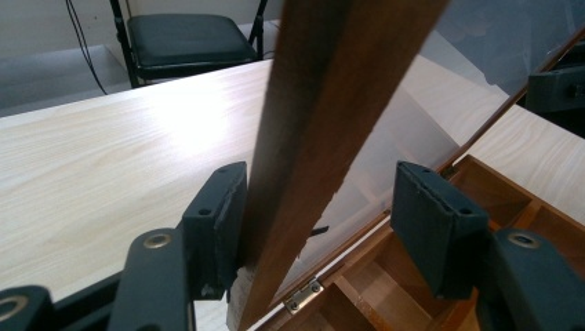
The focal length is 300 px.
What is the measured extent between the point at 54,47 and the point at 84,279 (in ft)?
4.41

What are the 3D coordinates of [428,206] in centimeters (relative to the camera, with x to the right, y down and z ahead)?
(3.6, 1.1, 7.9)

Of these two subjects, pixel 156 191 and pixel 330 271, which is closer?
pixel 330 271

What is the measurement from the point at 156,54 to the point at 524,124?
3.033 ft

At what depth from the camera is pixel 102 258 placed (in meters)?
0.22

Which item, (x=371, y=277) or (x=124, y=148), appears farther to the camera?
(x=124, y=148)

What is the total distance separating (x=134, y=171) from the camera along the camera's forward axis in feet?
0.92

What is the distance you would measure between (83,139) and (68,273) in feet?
0.49

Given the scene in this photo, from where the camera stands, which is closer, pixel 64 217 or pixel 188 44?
pixel 64 217

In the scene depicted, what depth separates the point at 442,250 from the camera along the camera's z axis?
0.07 metres

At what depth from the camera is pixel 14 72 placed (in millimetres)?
1381

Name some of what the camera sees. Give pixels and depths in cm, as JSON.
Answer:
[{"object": "hinge", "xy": [304, 294], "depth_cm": 16.7}]

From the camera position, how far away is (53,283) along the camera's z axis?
0.20 m

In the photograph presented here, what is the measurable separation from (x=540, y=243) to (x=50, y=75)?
1.85 metres

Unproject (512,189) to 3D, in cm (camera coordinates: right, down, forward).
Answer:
(19.4, 2.1, 26.2)

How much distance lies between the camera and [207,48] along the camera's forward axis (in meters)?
0.96

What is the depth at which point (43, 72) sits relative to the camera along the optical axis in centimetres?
140.9

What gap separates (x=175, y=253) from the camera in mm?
64
